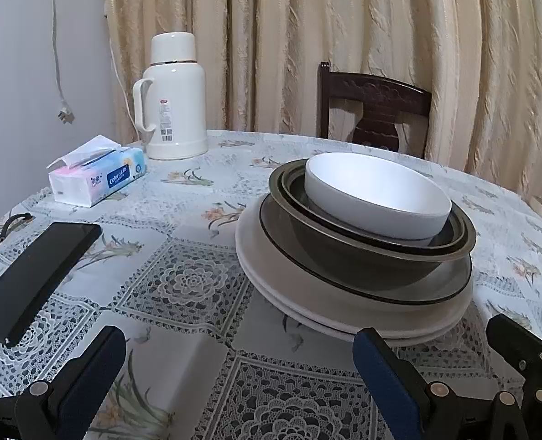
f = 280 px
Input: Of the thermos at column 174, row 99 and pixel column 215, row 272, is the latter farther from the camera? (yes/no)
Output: no
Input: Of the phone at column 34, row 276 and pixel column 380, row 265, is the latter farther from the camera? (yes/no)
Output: no
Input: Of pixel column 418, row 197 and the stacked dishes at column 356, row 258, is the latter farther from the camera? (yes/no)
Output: no
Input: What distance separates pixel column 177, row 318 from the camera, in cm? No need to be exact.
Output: 18
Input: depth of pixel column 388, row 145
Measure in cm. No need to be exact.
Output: 85
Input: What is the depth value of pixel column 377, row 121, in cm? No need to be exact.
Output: 84
